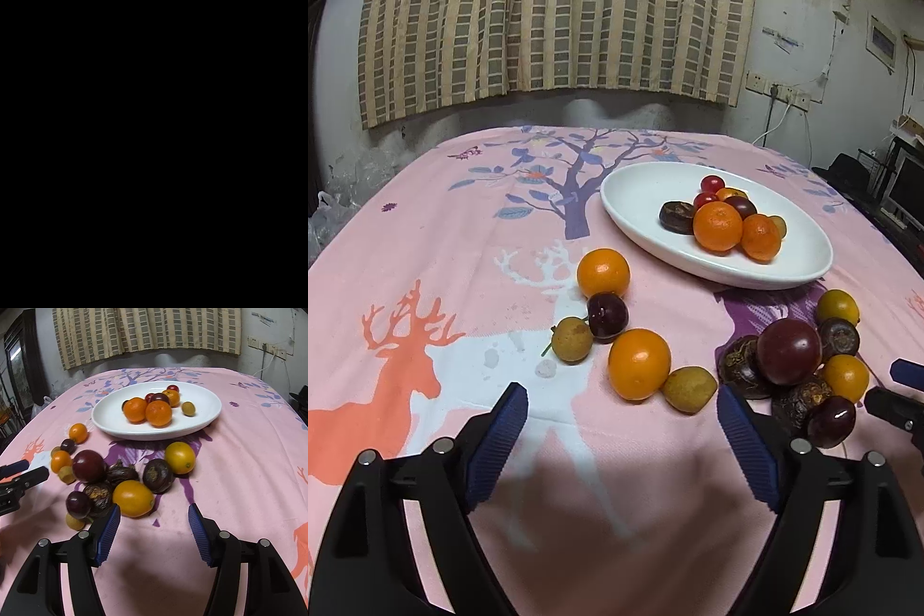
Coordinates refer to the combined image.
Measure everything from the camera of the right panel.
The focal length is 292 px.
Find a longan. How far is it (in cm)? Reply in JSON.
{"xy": [689, 388], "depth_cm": 14.3}
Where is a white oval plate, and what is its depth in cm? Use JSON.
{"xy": [639, 203], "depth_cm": 30.8}
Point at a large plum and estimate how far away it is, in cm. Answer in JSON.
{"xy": [789, 350], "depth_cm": 13.3}
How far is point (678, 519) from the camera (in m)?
0.112
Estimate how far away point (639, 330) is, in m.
0.158
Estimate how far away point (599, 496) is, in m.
0.119
